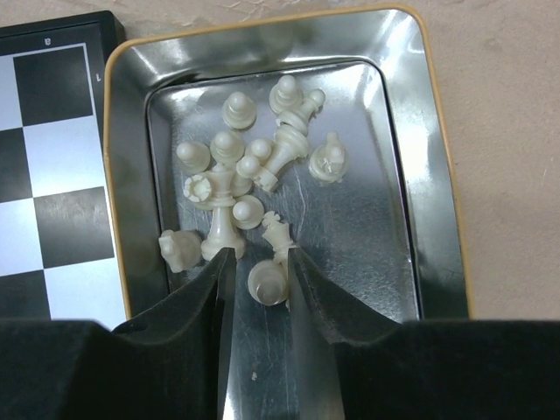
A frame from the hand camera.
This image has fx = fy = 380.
the gold-rimmed tray at column 420, row 175–point column 202, row 206 distance ... 0.093 meters
the gold-rimmed tray at column 420, row 175 distance from lens ... 0.160 meters
camera depth of point column 442, row 251 ... 0.148 meters
